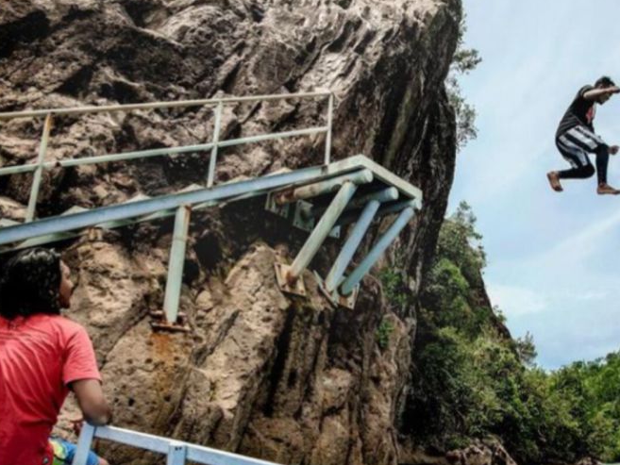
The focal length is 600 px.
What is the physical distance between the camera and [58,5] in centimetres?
1200

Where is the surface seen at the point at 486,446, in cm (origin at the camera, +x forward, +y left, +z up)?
(2913, -876, -1059)

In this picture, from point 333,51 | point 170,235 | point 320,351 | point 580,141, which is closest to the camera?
point 580,141

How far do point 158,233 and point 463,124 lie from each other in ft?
77.5

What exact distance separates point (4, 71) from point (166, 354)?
6191mm

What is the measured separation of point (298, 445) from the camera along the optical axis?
418 inches

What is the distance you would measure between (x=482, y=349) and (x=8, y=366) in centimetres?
3300

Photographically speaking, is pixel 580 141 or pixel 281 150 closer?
pixel 580 141

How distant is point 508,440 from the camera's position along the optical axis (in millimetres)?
35384

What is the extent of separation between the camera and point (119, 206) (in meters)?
8.01

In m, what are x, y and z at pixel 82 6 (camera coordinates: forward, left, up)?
(12.14, 4.37, 4.39)

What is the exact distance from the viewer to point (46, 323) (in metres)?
3.92

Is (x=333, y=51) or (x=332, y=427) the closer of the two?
(x=332, y=427)

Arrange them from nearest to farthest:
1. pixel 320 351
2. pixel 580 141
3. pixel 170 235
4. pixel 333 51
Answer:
1. pixel 580 141
2. pixel 170 235
3. pixel 320 351
4. pixel 333 51

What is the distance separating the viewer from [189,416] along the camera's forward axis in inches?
335

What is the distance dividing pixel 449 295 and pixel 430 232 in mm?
9895

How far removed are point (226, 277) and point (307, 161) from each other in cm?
354

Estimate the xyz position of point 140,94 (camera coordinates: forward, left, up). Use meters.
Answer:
(11.88, 3.22, 2.64)

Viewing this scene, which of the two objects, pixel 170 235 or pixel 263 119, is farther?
pixel 263 119

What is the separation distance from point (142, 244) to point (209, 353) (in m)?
1.98

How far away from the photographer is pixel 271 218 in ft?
38.3

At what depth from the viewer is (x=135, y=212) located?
8.28m

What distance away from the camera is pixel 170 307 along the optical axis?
878cm
